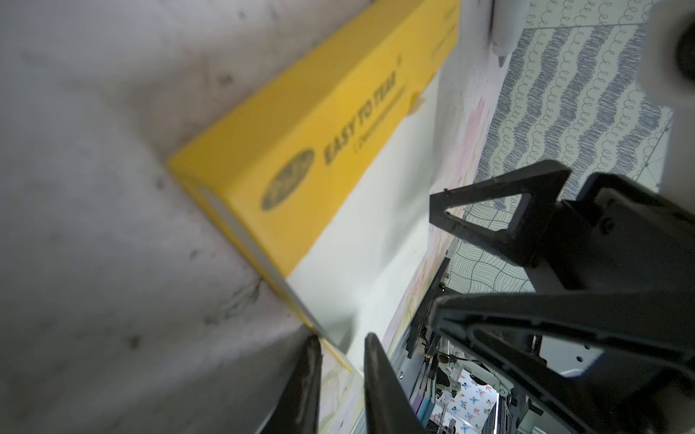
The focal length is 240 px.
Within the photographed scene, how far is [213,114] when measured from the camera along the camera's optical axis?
0.131ft

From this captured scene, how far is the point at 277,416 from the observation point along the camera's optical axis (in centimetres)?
6.0

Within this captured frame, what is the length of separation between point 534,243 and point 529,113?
1.674ft

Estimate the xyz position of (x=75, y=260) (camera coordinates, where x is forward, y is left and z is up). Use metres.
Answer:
(0.031, 0.034, -0.006)

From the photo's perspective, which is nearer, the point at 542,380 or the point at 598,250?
the point at 542,380

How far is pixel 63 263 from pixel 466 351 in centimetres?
12.2

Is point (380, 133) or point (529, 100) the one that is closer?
point (380, 133)

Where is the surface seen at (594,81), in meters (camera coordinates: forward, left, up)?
(0.458, -0.478, 0.229)

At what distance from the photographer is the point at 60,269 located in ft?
0.099

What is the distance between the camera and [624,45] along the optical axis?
426 mm

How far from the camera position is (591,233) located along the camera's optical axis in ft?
0.408

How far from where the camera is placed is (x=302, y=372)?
0.074 m

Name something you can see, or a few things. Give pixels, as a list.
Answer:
- yellow top band [320,132]

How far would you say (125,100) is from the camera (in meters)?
0.031

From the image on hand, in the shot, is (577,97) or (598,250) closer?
(598,250)

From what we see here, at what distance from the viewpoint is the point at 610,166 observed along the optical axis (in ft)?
1.560

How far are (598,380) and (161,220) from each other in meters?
0.147
